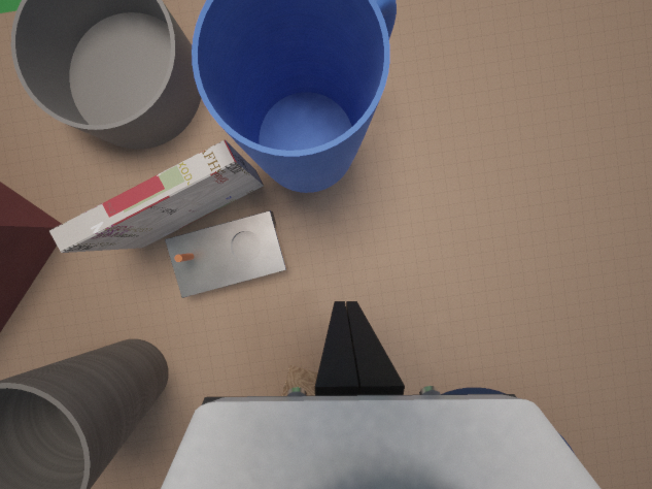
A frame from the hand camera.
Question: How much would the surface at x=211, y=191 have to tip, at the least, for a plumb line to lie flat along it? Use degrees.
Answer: about 0°

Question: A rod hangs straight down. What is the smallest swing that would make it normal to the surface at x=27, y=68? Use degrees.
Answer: about 90°

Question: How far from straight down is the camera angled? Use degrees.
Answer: about 2°

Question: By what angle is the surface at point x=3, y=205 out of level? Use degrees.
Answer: about 90°

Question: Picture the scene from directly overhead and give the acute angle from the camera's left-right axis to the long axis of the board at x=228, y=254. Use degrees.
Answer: about 15°

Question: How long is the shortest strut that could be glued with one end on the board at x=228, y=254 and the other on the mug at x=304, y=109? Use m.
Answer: about 0.02 meters

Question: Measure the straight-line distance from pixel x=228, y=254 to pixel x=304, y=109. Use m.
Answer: about 0.14 meters

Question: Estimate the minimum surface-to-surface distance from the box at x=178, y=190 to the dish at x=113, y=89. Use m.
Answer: about 0.06 meters

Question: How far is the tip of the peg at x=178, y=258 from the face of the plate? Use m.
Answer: about 0.02 meters

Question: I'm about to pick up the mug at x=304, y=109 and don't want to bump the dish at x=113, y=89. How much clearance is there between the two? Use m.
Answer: about 0.05 meters

